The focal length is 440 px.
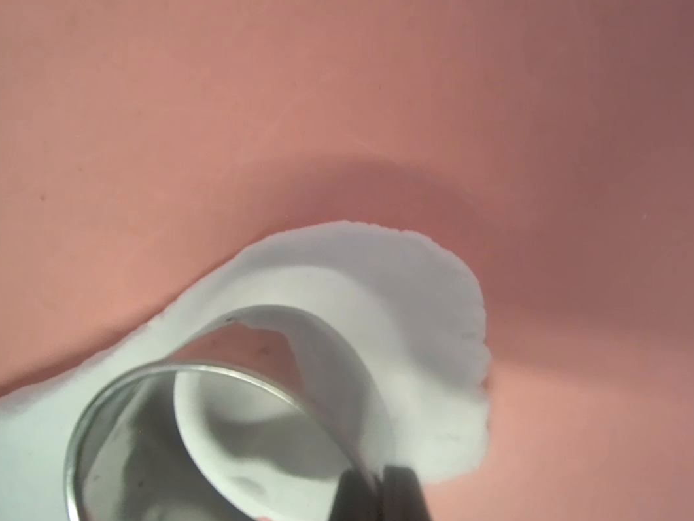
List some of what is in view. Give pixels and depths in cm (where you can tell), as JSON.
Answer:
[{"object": "dumpling wrapper", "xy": [252, 454]}, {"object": "pink tray", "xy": [388, 52], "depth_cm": 12.7}, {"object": "ring cutter", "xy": [144, 495]}]

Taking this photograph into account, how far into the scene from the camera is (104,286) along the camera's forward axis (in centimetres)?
15.1

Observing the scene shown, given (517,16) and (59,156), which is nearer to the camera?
(517,16)

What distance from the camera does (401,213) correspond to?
13.4cm

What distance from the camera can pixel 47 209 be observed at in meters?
0.149

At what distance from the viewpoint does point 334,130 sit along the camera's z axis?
0.132m

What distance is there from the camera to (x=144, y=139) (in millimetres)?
140

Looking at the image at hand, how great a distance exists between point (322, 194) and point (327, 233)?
1.2 centimetres

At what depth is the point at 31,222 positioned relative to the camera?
15.1 cm

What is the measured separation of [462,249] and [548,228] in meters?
0.025

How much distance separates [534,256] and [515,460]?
63 millimetres

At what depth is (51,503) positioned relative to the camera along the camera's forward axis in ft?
0.546

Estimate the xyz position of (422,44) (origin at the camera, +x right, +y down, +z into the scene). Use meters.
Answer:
(0.022, -0.059, 0.125)

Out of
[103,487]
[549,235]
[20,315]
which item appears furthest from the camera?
[20,315]

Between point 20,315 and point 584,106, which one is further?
point 20,315

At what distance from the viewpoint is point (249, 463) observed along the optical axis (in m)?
0.126

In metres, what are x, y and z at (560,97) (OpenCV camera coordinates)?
(0.061, -0.043, 0.123)

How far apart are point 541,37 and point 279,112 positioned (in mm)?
78
